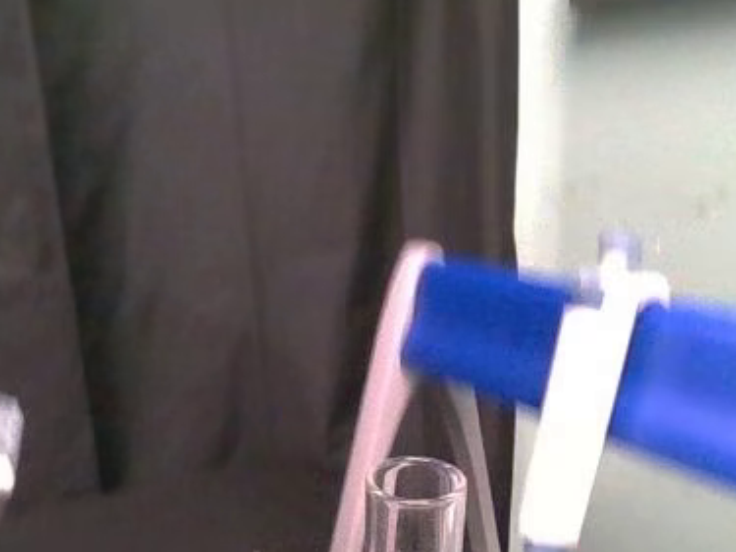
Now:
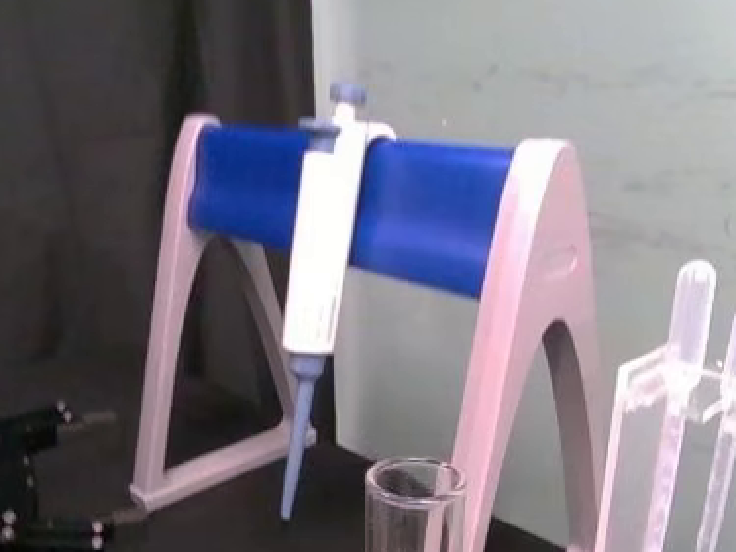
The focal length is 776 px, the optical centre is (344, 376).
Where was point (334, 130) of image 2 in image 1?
[603, 283]
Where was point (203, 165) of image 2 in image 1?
[423, 302]
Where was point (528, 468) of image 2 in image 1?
out of view
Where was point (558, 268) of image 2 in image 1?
out of view
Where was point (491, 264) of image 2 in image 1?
out of view
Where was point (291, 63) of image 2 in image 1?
[493, 179]
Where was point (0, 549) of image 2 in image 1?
out of view
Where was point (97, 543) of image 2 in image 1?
out of view
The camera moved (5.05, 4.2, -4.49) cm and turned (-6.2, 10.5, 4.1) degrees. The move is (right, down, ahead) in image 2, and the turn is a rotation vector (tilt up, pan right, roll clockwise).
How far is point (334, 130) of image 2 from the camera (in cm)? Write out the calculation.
In image 1: (603, 283)
Lens distortion: small
With the camera's turn undone = (603, 283) rotated by (6.2, -10.5, -4.1) degrees = (446, 189)
Disparity in x = 446 - 334 = 112 px
Pixels from centre = 446 - 344 = 102 px
Depth = (focal length · move right - pixels from centre · move ahead) / disparity = (776 · 5.05 - 102 · (-4.49)) / 112 = (3918.8 - (-457.98)) / 112 = 4376.78 / 112 = 39.1 cm
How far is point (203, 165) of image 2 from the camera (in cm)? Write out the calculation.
In image 1: (423, 302)
Lens distortion: small
With the camera's turn undone = (423, 302) rotated by (6.2, -10.5, -4.1) degrees = (272, 216)
Disparity in x = 272 - 203 = 69 px
Pixels from centre = 272 - 344 = -72 px
Depth = (focal length · move right - pixels from centre · move ahead) / disparity = (776 · 5.05 - (-72) · (-4.49)) / 69 = (3918.8 - 323.28) / 69 = 3595.52 / 69 = 52.1 cm
